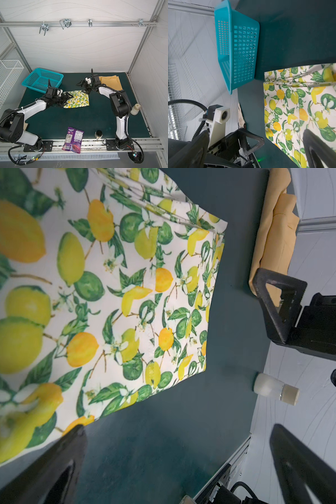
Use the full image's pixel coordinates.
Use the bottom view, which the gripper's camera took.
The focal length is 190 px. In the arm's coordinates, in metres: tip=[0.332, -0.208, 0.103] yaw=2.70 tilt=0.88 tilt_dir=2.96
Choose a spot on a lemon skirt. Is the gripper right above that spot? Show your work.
Lemon skirt: at (100, 298)
Where the gripper would land: (94, 383)
Offset right in the picture ≈ 0.011 m
Offset up in the picture ≈ 0.059 m
Picture right, in the arm's axes = (cos(yaw), sin(yaw)) = (cos(2.70), sin(2.70)) = (-0.904, 0.427)
Picture up, in the arm's axes = (-sin(yaw), cos(yaw)) = (-0.427, -0.904)
Move = offset right × picture right + offset up × picture up = 0.011 × (-0.904, 0.427) + 0.059 × (-0.427, -0.904) = (-0.035, -0.049) m
Goal = tip + move = (0.332, -0.208) + (-0.035, -0.049) = (0.297, -0.257) m
Distance to move = √((-0.035)² + (-0.049)²) = 0.060 m
Lined up (within 0.02 m)? 0.060 ≥ 0.02, so no
